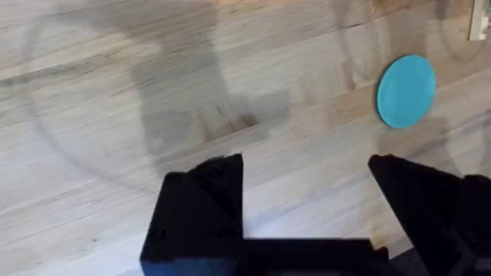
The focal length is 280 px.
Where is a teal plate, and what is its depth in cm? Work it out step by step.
Position in the image: (408, 83)
Edge pixels: (406, 56), (406, 126)
Size in pixels = 126 − 56 = 70 px
Physical size ≈ 11.4 cm
Depth = focal length × physical size / size in pixels = 280 × 11.4 / 70 = 45.6 cm
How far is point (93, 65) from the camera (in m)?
0.311
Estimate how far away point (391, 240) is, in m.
0.542
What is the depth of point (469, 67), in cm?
48.6
